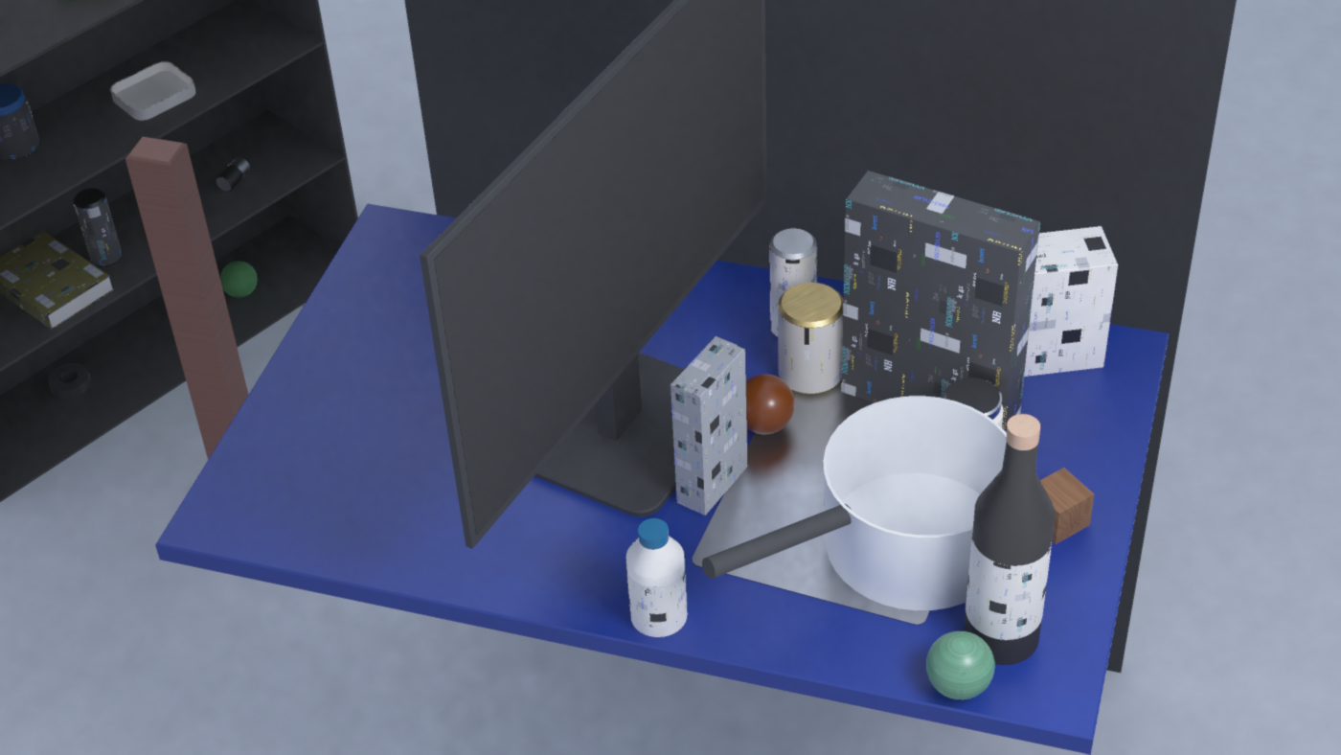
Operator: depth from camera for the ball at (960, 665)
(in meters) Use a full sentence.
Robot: The ball at (960, 665) has a depth from the camera of 2.04 m.
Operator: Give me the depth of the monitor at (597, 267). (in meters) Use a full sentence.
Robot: Looking through the camera, the monitor at (597, 267) is about 2.14 m away.
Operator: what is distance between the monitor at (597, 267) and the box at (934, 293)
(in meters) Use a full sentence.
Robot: The segment joining the monitor at (597, 267) and the box at (934, 293) has a length of 0.37 m.
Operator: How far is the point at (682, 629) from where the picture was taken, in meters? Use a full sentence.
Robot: The z-distance from the camera to the point at (682, 629) is 2.17 m.
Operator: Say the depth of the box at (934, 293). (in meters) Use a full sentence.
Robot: The z-distance from the camera to the box at (934, 293) is 2.23 m.
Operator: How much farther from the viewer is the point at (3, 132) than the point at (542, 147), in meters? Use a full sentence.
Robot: Behind the point at (542, 147), at a greater camera distance, sits the point at (3, 132), by 1.41 m.
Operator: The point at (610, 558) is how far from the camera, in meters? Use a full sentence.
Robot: The distance between the lens and the point at (610, 558) is 2.24 m.
